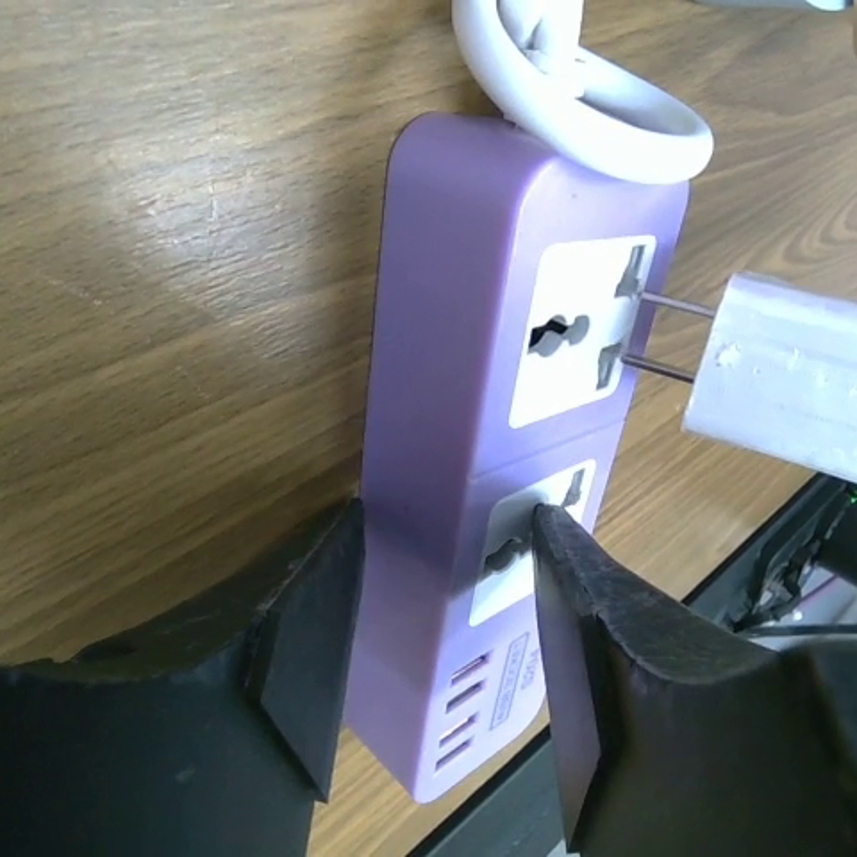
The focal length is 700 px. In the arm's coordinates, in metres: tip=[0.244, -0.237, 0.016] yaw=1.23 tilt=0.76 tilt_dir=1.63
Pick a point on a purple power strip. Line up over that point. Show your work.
Purple power strip: at (449, 686)
Going straight down, the gripper lands at: (443, 514)
Offset right in the picture ≈ -0.010 m
Offset up in the picture ≈ -0.038 m
Picture right, in the arm's axes = (cos(yaw), sin(yaw)) = (cos(1.23), sin(1.23)) = (0.334, 0.942)
Picture up, in the arm's axes = (-sin(yaw), cos(yaw)) = (-0.942, 0.334)
Move = offset right × picture right + offset up × picture up = -0.010 × (0.334, 0.942) + (-0.038) × (-0.942, 0.334) = (0.032, -0.022) m
Target = tip + move = (0.244, -0.237) + (0.032, -0.022) = (0.276, -0.259) m
Distance to move = √(0.032² + (-0.022)²) = 0.039 m
Lined up already (within 0.02 m)? 0.039 ≥ 0.02, so no
